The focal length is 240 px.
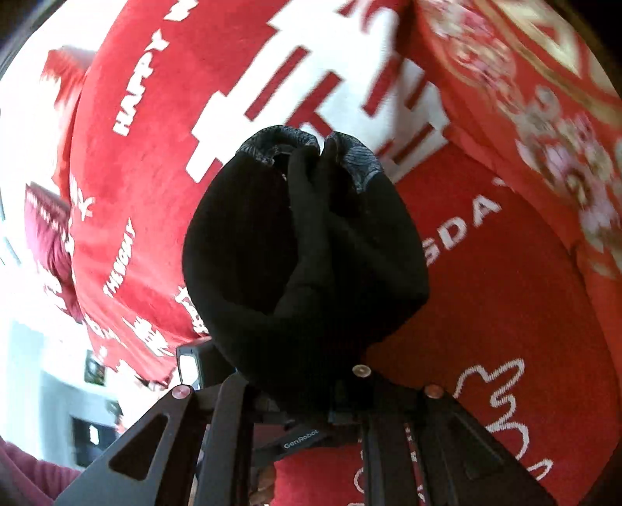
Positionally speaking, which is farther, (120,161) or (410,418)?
(120,161)

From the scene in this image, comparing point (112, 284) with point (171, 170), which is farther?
point (112, 284)

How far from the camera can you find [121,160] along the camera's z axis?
0.312m

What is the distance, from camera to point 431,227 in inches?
8.14

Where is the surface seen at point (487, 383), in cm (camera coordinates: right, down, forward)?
(12.6, 8.2, 11.5)

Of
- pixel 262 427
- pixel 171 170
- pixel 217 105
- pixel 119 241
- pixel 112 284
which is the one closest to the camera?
pixel 262 427

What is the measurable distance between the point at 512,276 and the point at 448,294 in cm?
5.7

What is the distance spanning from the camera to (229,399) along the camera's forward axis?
67 mm

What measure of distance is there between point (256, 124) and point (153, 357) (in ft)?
2.858

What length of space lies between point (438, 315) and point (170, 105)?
412 mm

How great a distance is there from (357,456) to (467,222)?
236 millimetres

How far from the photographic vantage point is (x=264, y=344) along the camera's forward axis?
0.228ft

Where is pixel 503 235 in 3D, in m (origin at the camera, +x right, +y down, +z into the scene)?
(0.158, -0.023, 0.143)

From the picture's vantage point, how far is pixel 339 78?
0.202 m

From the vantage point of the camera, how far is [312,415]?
7.8 centimetres

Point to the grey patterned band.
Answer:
[357, 163]

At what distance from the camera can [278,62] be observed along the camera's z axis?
20.1 cm

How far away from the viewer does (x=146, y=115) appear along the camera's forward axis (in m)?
0.258
